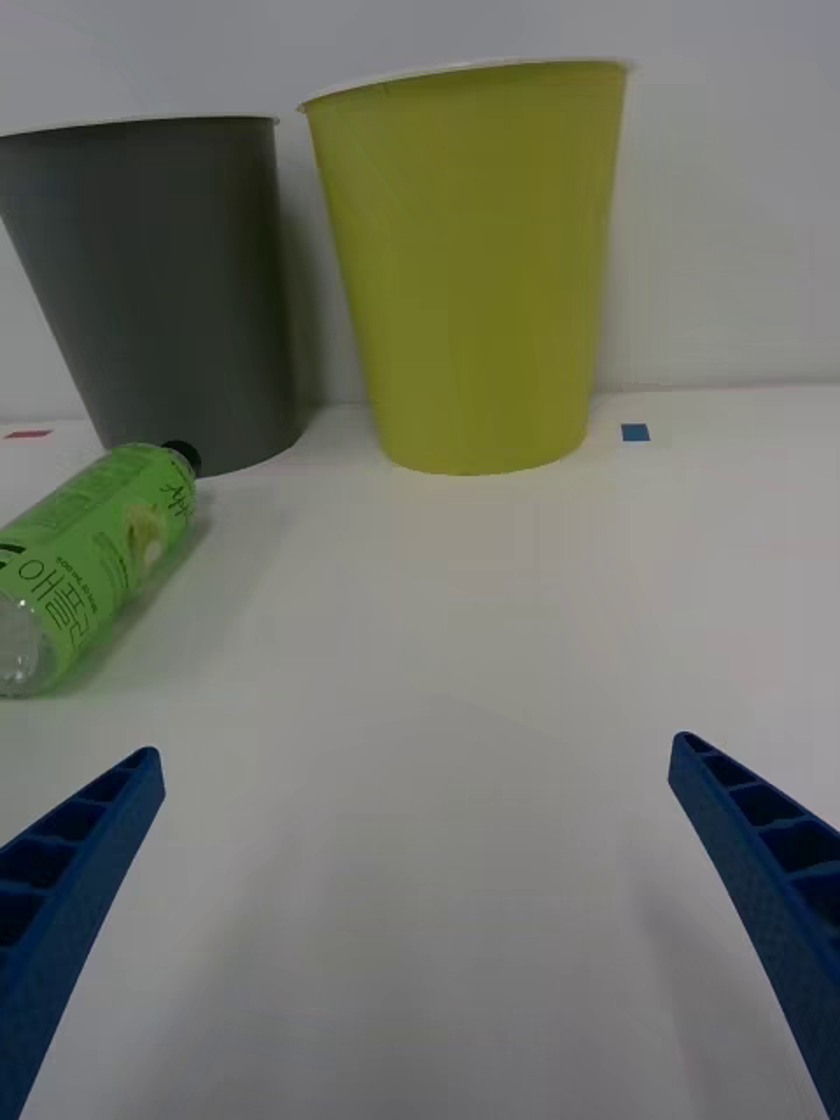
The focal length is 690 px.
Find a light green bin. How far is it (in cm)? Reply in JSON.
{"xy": [475, 265], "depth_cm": 39.4}
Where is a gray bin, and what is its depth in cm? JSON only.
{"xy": [167, 282], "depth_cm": 43.9}
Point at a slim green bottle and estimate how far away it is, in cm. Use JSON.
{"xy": [90, 557], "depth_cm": 30.8}
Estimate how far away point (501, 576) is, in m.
0.352
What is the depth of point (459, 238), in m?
0.385
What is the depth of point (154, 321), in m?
0.450
